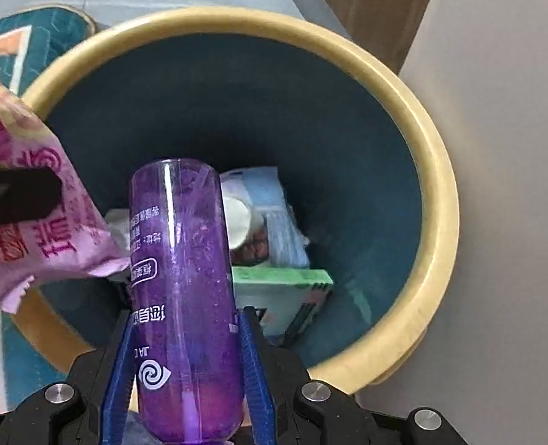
Find the depth of the spot at pixel x=503, y=207.
[A] 17.6 centimetres
[B] 9.5 centimetres
-> A
How far from the camera would you say the spot at pixel x=329, y=413 is?
[A] 13.0 centimetres
[B] 2.2 centimetres
[C] 4.0 centimetres
[D] 7.2 centimetres
-> D
What's the depth to the spot at pixel x=11, y=61?
[A] 46.2 centimetres
[B] 23.2 centimetres
-> B
